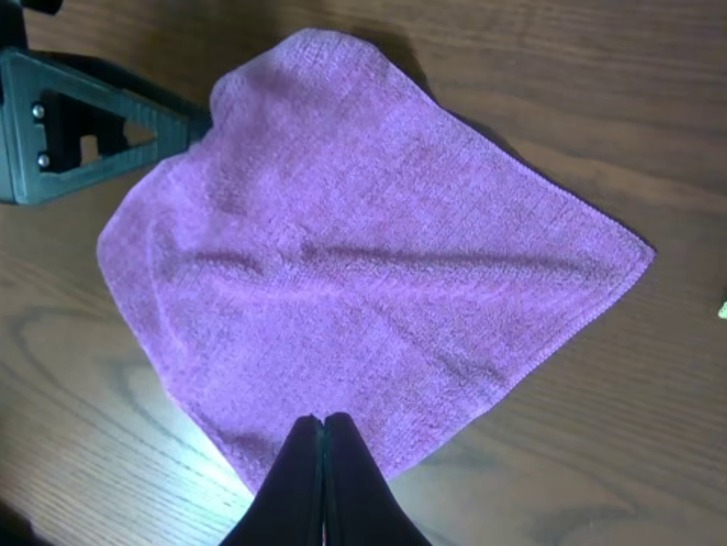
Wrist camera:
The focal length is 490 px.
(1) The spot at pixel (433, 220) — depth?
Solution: 0.335m
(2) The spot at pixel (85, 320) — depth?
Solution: 0.387m
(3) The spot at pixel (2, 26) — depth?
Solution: 0.216m
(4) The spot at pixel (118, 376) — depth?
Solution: 0.380m
